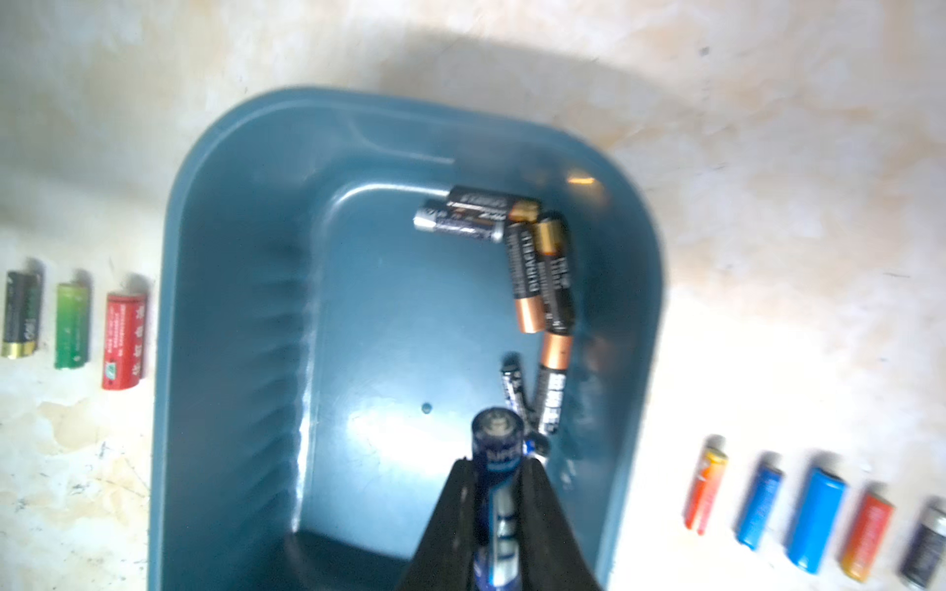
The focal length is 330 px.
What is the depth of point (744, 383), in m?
0.175
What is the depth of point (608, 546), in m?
0.121
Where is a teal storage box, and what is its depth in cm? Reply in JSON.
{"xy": [231, 317], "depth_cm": 13.0}
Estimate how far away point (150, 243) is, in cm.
17.5
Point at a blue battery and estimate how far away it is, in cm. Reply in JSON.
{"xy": [495, 442], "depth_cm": 7.8}
